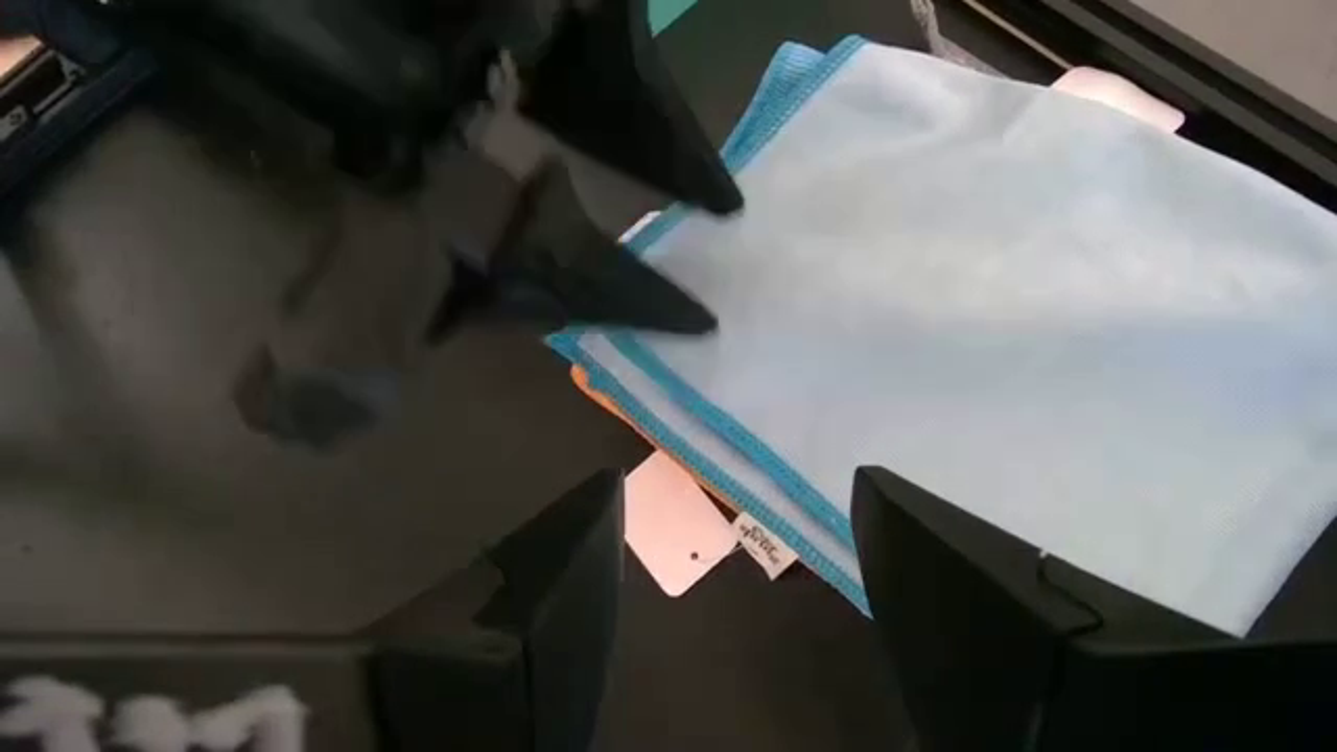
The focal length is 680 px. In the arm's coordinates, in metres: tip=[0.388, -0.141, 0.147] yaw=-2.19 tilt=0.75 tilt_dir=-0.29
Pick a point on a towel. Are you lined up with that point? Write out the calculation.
Towel: at (1018, 291)
Where the gripper would land if it went straight down: (812, 558)
Offset right in the picture ≈ 0.073 m
Offset up in the picture ≈ 0.082 m
Picture right, in the arm's axes = (cos(yaw), sin(yaw)) = (cos(-2.19), sin(-2.19)) = (-0.580, -0.814)
Picture up, in the arm's axes = (-sin(yaw), cos(yaw)) = (0.814, -0.580)
Move = offset right * picture right + offset up * picture up = 0.073 * (-0.580, -0.814) + 0.082 * (0.814, -0.580) = (0.024, -0.107) m
Target = tip + move = (0.388, -0.141) + (0.024, -0.107) = (0.412, -0.248) m
Length of the move = sqrt(0.024^2 + (-0.107)^2) = 0.110 m
Lined up (within 0.02 m)? 0.110 >= 0.02, so no
